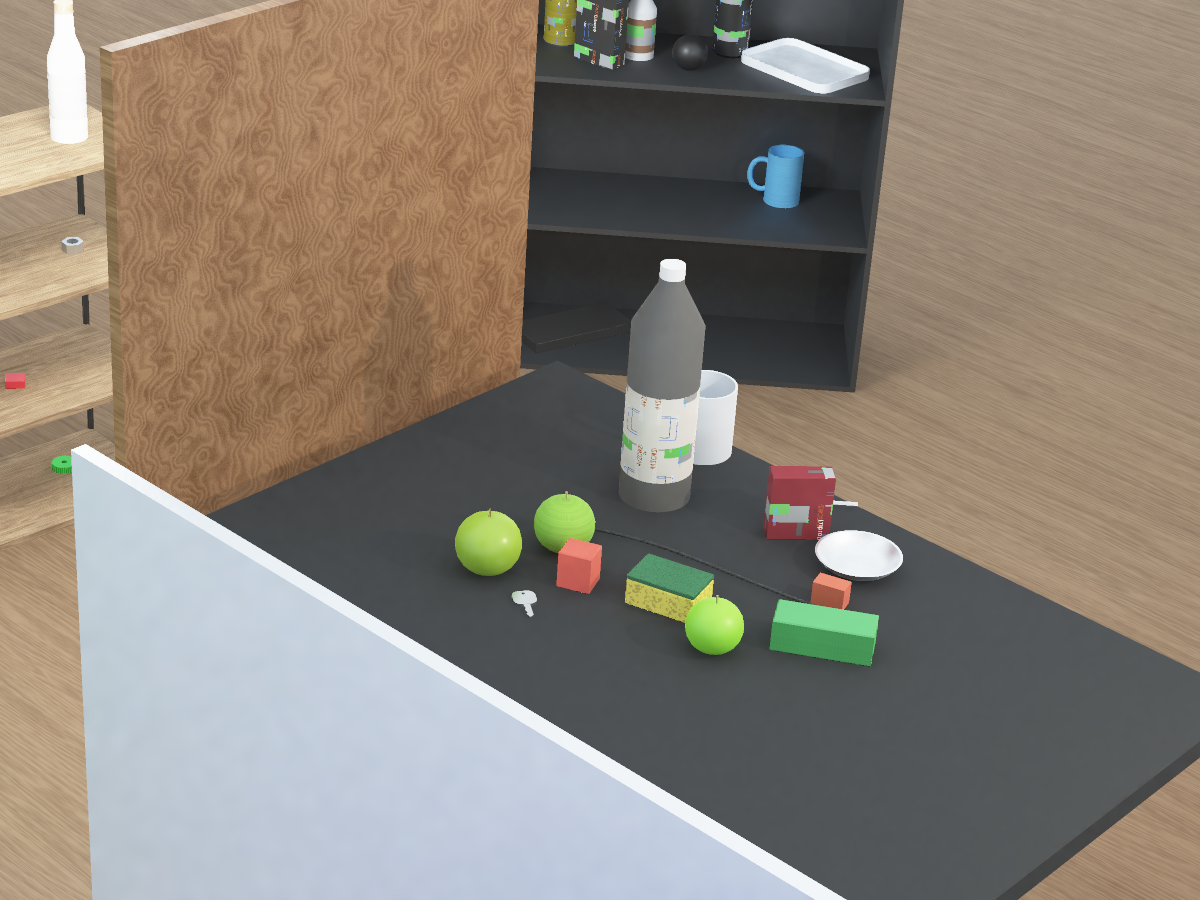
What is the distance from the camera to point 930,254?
18.142 feet

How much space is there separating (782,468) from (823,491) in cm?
5.6

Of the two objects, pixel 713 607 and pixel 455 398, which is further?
pixel 455 398

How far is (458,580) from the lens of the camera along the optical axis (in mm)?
2912

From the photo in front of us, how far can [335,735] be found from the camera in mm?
2645

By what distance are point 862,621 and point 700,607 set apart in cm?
18.3

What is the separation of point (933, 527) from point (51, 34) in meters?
2.94

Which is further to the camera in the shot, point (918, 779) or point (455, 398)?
point (455, 398)

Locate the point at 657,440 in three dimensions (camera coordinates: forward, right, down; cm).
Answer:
(302.3, 6.9, -1.1)

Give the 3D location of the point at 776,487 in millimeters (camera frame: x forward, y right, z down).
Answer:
(2996, 208, 44)

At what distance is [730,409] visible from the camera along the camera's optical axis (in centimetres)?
315.7

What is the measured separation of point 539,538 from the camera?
295.8 centimetres

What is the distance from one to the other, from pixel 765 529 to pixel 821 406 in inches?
73.70

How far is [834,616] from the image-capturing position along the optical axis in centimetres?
282.0

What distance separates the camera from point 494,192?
10.817 feet

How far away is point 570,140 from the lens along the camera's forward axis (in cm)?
500.4

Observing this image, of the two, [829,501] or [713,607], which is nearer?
[713,607]

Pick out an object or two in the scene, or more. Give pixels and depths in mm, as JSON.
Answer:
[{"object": "box", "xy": [799, 502], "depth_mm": 3009}, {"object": "sponge", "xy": [667, 587], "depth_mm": 2852}]
